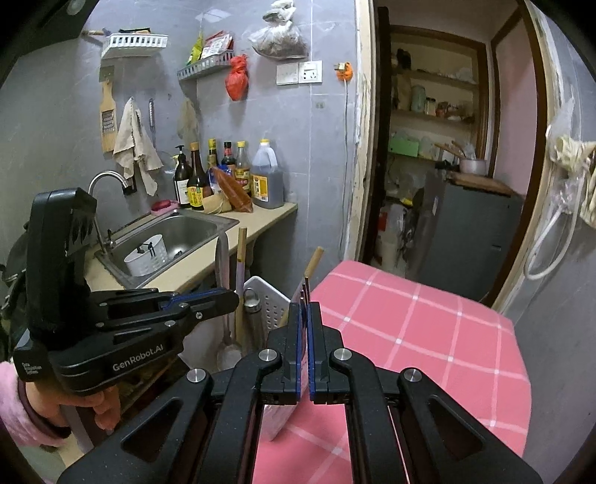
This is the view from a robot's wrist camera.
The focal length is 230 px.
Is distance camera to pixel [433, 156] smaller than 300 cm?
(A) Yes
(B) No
A
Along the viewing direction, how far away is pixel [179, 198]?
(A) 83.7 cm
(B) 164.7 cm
A
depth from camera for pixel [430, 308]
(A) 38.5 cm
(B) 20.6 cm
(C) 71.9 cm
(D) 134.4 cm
A
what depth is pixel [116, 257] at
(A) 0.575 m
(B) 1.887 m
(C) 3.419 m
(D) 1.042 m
A
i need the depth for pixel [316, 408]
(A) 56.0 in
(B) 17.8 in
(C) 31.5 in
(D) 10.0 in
D
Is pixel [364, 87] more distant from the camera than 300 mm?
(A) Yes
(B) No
A
